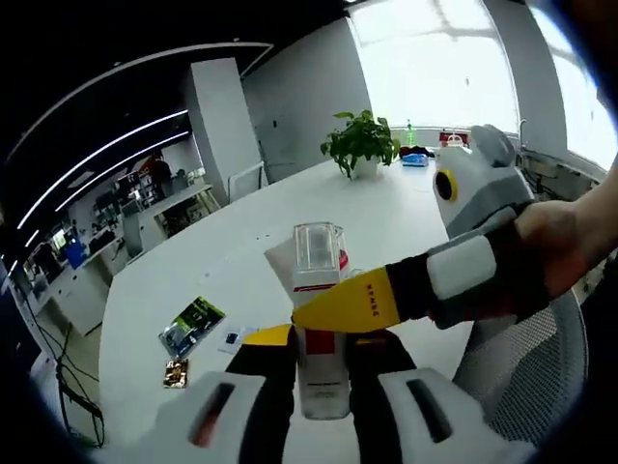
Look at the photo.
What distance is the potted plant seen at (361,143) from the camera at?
83.3cm
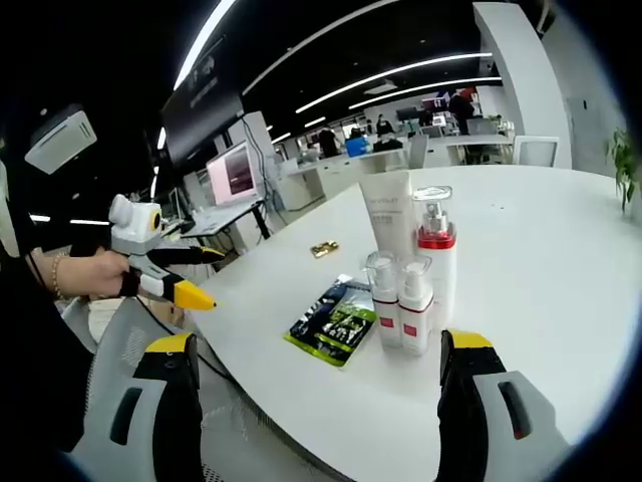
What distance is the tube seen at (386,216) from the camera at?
20.4cm
